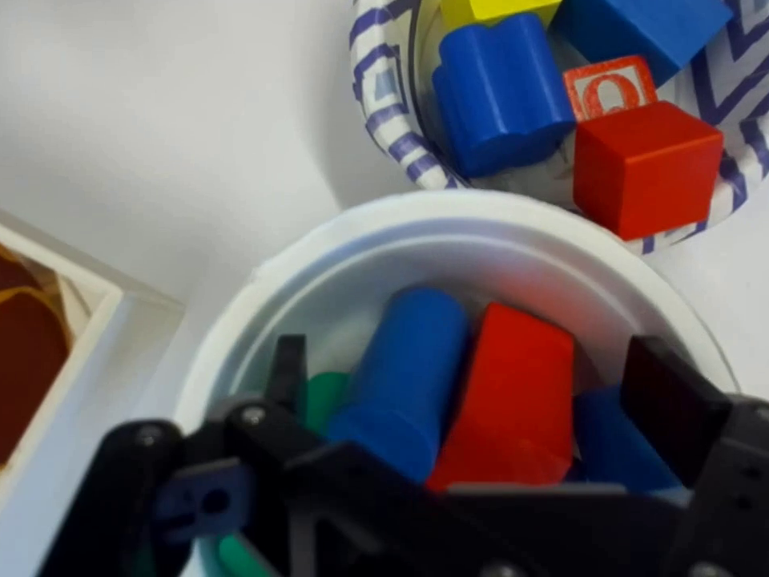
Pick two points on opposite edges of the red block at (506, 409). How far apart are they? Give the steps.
Real span ≈ 3.0 cm
Edges: (459, 393), (572, 432)
Apparent span = √((572 - 459)² + (432 - 393)²) = 120 px
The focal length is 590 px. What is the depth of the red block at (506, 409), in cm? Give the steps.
Distance from the camera = focal length · real span / apparent span = 590 · 3.0 / 120 = 14.8 cm
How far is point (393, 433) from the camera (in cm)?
14.2
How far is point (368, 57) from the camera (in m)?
0.190
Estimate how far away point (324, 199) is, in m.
0.221
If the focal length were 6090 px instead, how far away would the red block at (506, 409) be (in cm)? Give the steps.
Distance from the camera = focal length · real span / apparent span = 6090 · 3.0 / 120 = 152.2 cm
